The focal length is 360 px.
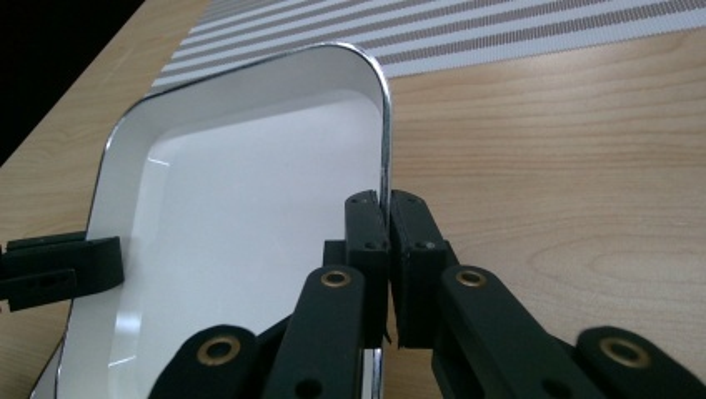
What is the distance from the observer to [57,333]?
227 millimetres

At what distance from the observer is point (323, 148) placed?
0.484 ft

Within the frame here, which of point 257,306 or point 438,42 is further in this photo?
point 438,42

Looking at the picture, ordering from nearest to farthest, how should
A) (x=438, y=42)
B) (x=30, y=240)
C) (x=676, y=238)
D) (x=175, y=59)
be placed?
(x=676, y=238) → (x=30, y=240) → (x=438, y=42) → (x=175, y=59)

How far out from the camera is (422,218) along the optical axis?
0.284 feet

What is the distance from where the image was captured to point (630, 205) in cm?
14.6

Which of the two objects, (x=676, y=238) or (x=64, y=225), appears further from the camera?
(x=64, y=225)

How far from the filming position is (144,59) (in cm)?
42.5

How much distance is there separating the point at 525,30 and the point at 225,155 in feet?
0.636

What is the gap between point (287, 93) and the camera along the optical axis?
162 millimetres

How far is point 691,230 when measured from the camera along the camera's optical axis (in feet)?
0.438

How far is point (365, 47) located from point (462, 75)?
0.088 m

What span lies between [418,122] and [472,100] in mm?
32

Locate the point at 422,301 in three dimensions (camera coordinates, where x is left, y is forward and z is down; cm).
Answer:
(-1.4, 7.5, 2.1)

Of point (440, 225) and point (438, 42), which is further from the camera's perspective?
point (438, 42)

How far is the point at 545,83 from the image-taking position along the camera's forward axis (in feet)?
0.638

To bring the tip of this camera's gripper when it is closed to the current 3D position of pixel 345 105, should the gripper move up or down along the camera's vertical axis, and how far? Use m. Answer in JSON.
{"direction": "up", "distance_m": 0.045}

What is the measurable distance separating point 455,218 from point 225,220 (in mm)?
106

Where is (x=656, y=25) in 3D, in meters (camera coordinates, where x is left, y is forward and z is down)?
(-0.160, 0.189, -0.091)

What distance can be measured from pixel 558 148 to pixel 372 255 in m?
0.140

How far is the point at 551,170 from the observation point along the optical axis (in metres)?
0.166

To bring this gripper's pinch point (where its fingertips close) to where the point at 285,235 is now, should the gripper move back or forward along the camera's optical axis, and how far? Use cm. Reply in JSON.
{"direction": "forward", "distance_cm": 2.9}

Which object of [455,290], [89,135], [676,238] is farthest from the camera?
[89,135]

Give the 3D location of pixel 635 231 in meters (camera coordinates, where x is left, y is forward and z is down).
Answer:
(-0.110, 0.140, 0.013)

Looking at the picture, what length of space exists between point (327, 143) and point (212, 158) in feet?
0.217

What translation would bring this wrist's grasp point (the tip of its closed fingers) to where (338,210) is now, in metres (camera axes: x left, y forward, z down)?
(0.014, 0.018, -0.003)

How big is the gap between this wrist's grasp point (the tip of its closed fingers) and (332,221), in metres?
0.024
